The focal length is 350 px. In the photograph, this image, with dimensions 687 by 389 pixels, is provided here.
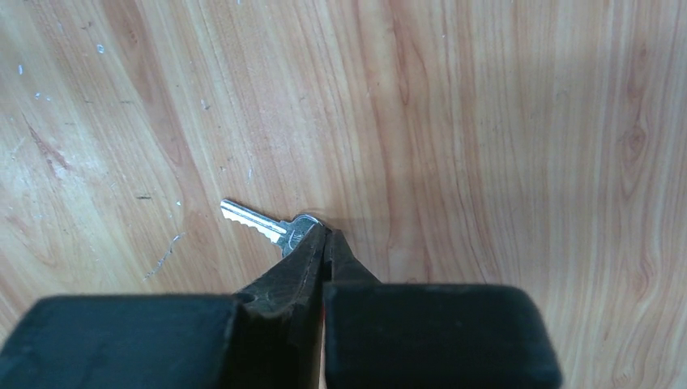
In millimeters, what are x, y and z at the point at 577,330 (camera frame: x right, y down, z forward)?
(109, 63, 158)

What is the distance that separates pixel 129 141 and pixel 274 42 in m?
0.079

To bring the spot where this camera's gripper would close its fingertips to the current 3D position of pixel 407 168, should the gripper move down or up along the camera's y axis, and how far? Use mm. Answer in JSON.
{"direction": "up", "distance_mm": 28}

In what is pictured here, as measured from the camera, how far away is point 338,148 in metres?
0.138

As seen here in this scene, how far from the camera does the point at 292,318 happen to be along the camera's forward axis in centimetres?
6.1

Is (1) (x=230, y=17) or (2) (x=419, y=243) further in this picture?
(2) (x=419, y=243)

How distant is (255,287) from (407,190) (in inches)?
3.04

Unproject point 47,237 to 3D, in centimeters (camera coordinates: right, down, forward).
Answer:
(-15.4, 2.4, 18.1)

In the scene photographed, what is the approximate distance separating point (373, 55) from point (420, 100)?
2.3 centimetres

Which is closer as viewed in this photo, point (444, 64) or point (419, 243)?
point (444, 64)

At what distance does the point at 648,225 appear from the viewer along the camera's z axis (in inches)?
5.24

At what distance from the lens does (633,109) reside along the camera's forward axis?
0.117 metres

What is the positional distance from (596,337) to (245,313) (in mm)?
183

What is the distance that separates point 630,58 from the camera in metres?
0.111

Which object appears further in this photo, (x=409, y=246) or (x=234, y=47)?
(x=409, y=246)

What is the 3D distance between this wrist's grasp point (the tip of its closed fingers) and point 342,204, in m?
0.015

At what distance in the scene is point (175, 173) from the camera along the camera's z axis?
15.4 cm

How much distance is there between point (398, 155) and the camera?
0.446ft

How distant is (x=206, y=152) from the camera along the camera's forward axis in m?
0.147

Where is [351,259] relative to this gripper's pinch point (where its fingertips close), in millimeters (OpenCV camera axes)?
(9, 2, -44)

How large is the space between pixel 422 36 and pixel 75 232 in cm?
18.9

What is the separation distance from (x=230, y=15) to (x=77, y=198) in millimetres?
120

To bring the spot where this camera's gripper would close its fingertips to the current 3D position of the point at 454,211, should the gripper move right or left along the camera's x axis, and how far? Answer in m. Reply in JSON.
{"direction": "right", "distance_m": 0.053}

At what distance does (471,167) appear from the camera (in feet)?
0.438

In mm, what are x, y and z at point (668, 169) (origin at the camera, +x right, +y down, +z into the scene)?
(118, -8, 124)
